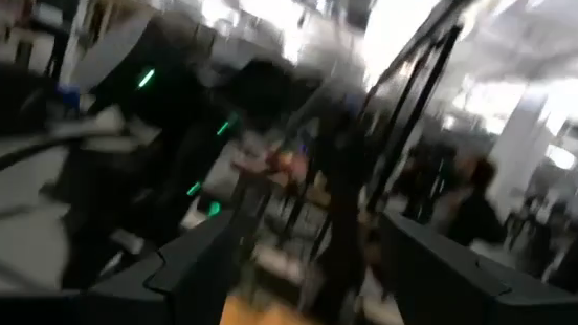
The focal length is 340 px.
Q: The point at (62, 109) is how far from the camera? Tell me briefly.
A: 3.88 m or so.
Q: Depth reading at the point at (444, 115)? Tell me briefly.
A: The depth is 4.13 m.
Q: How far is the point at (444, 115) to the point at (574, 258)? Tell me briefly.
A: 3.86 m or so.
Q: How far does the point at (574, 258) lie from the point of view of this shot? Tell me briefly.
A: Looks like 0.60 m.
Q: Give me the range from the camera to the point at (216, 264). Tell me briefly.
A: That's 0.08 m.
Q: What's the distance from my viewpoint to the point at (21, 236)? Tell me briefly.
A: Looks like 1.84 m.
